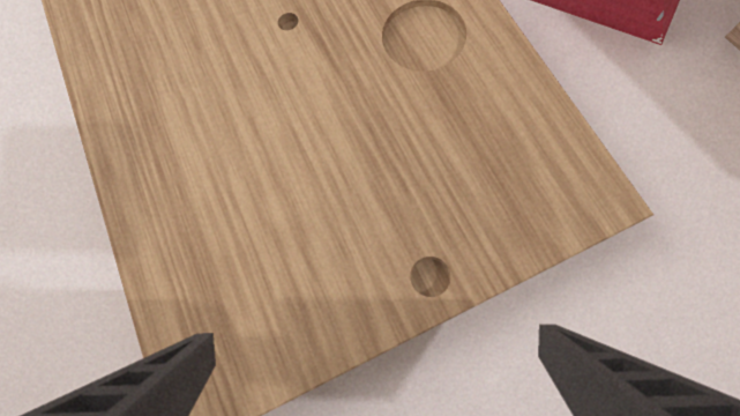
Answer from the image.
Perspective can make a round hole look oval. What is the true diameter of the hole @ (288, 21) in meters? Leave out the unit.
0.008
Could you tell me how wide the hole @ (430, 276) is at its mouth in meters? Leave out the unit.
0.012
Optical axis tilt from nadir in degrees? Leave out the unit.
17
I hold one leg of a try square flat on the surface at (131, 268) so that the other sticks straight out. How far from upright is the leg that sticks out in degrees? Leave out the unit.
0
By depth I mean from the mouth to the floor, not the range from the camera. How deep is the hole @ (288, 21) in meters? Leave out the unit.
0.005
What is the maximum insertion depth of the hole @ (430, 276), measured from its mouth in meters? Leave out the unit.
0.005
